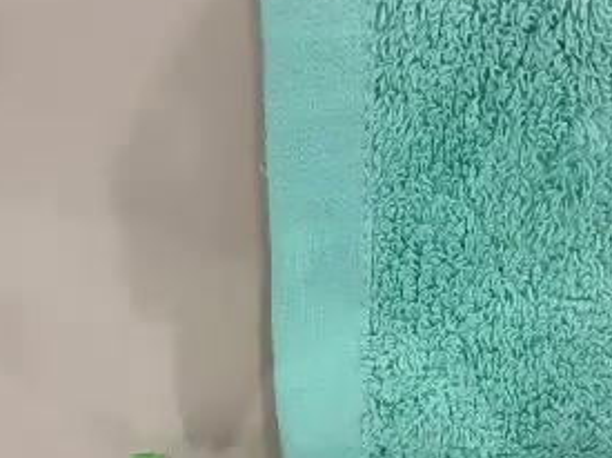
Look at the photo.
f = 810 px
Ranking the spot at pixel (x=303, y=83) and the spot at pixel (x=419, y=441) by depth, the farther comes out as the spot at pixel (x=419, y=441).
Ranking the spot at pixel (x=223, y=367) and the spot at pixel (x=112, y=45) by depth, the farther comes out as the spot at pixel (x=223, y=367).
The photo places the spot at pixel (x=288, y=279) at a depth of 0.142 metres.
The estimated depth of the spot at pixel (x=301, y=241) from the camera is 0.139 metres.
